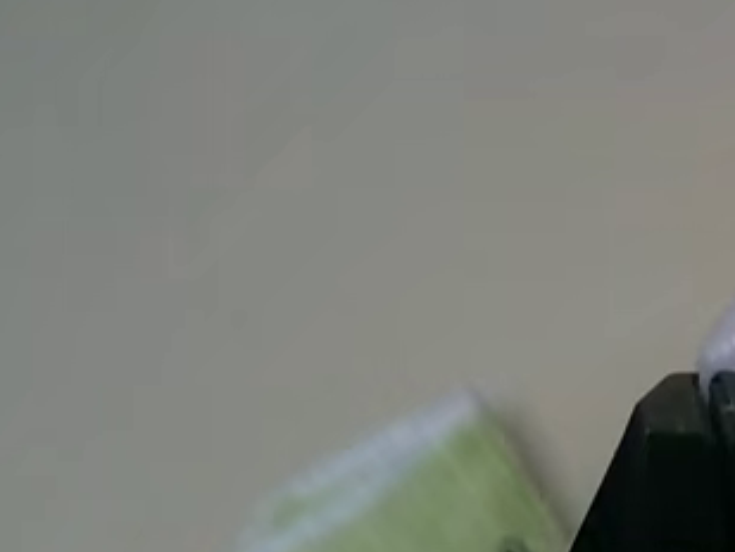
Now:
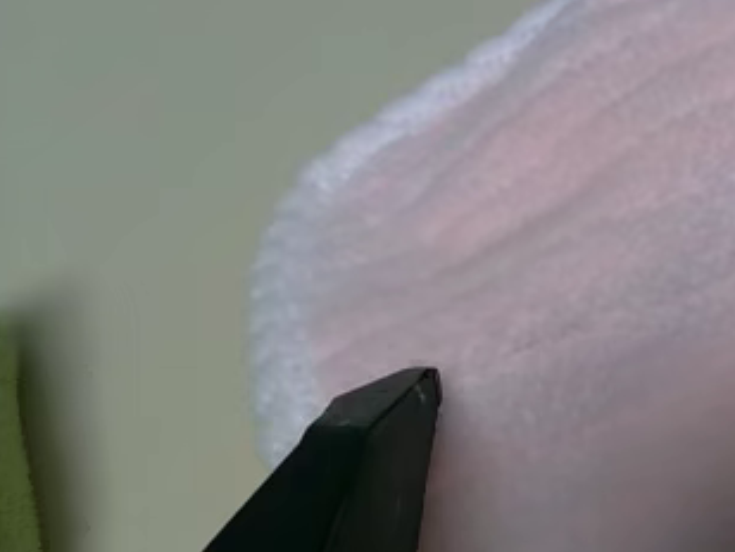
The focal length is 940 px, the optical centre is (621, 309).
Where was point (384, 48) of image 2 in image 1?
[717, 232]
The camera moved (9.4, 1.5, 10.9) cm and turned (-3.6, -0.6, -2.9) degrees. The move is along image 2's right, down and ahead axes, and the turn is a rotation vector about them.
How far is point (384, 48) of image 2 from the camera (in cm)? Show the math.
In image 1: (717, 232)
Lens distortion: small
With the camera's turn undone = (717, 232) rotated by (3.6, 0.6, 2.9) degrees = (733, 177)
Parallax in x = 733 − 384 = 349 px
Pixels from centre = 733 − 621 = 112 px
Depth = (focal length × move right − pixels from centre × move ahead) ÷ parallax = (940 × 9.4 − 112 × 10.9) ÷ 349 = (8836 − 1220.8) ÷ 349 = 7615.2 ÷ 349 = 21.8 cm
